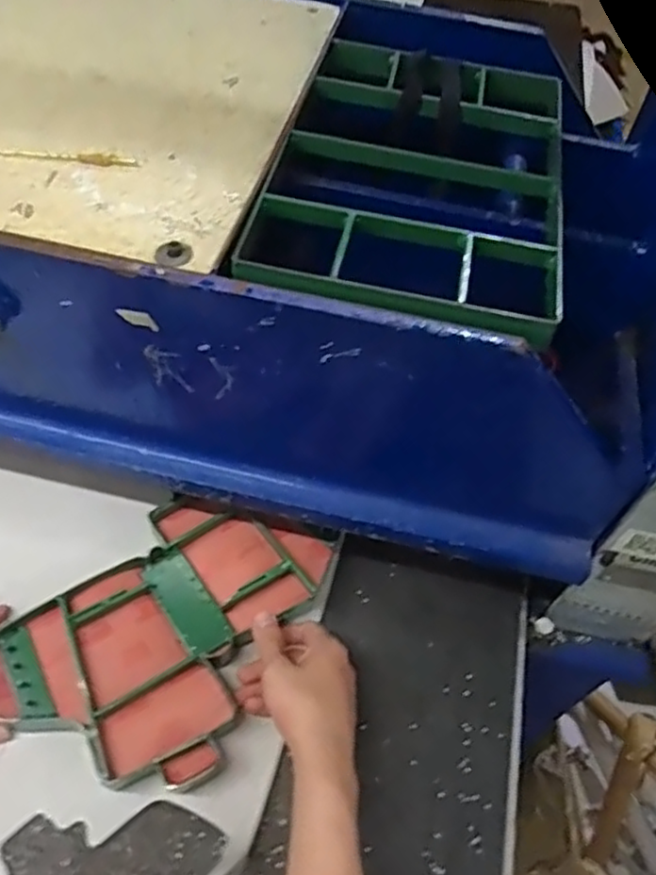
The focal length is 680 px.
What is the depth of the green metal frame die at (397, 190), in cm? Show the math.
Edge pixels: (236, 241), (561, 320)
True size ≈ 25.3 cm
Size in the image = sqrt((561 - 236)^2 + (320 - 241)^2) = 334 px
Depth = focal length * true size / size in the image = 680 * 25.3 / 334 = 51.5 cm
